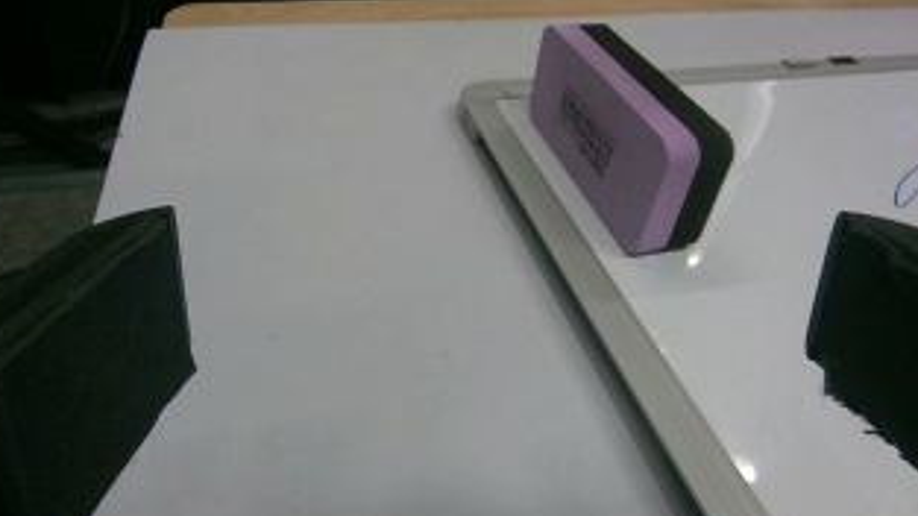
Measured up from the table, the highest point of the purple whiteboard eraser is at 6.1 cm.
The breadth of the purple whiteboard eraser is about 5.6 cm.
